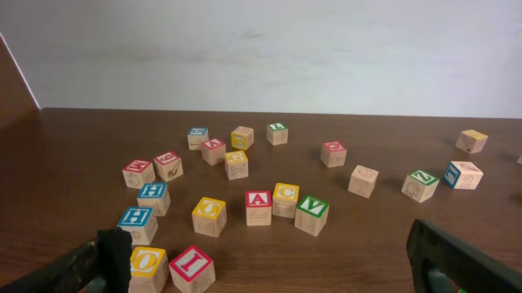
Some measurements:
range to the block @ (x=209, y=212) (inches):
11.8
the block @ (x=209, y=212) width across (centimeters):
4.1
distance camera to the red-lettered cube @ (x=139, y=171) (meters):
0.366
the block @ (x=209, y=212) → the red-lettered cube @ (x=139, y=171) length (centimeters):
13.5
